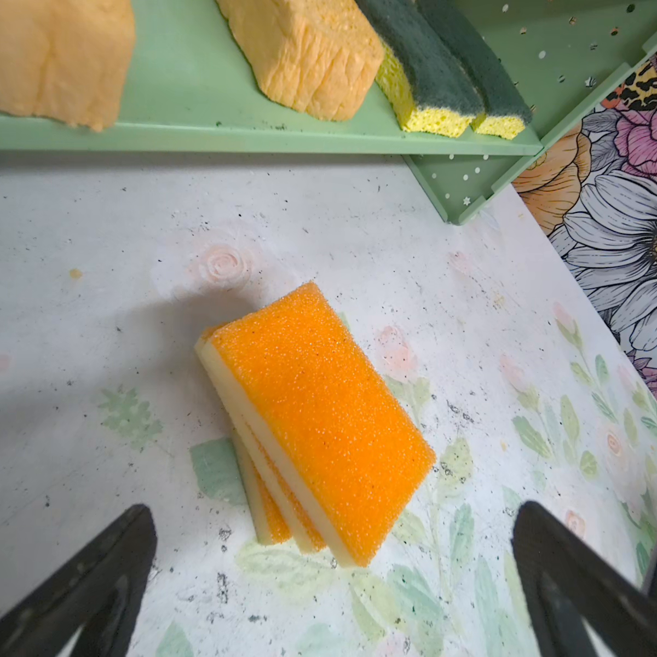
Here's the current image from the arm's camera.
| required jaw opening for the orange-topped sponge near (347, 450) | 7.0 cm |
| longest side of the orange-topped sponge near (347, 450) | 11.4 cm |
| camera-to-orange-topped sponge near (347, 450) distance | 17.6 cm |
